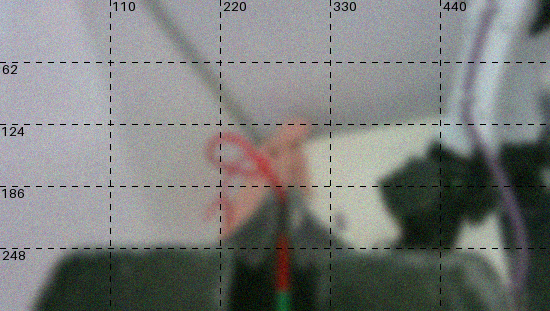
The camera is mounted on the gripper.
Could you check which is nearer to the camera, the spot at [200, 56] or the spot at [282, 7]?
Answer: The spot at [282, 7] sits closer.
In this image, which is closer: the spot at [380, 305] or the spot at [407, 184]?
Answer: The spot at [380, 305] is the nearer one.
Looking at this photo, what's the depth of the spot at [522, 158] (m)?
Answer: Close to 0.477 m.
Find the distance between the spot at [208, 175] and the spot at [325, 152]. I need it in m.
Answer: Just about 0.369 m.
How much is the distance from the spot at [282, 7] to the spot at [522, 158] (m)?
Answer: Somewhere around 0.615 m.
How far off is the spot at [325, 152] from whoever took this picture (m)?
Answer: Approximately 0.914 m.
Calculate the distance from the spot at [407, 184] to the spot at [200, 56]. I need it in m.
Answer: Around 0.835 m.
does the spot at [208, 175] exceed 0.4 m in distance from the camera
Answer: yes
